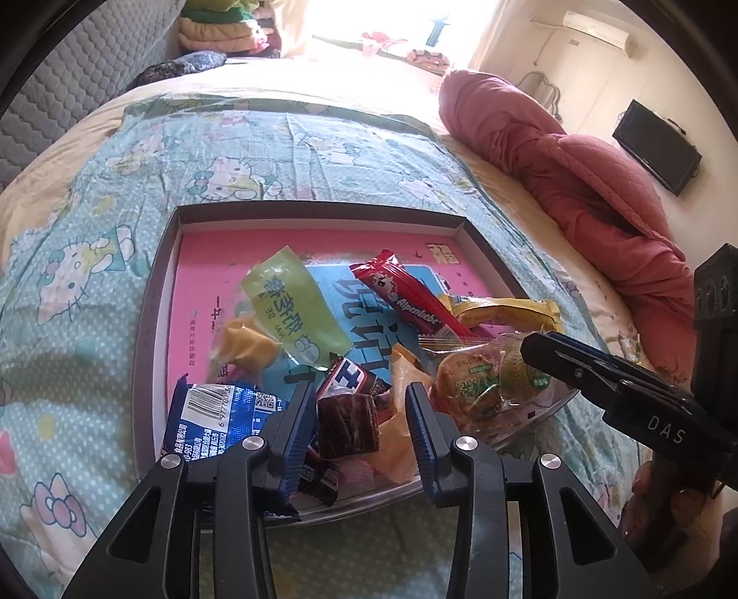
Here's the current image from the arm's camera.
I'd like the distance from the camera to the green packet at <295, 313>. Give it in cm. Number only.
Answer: 16.3
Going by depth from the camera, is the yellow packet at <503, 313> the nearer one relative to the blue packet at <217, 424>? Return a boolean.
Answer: False
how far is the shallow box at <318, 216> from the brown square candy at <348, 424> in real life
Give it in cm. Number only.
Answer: 19.0
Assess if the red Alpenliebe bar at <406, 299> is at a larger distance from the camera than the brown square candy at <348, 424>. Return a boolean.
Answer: True
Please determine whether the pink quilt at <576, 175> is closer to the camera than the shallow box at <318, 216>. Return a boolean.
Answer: False
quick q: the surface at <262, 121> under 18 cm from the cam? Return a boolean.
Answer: False
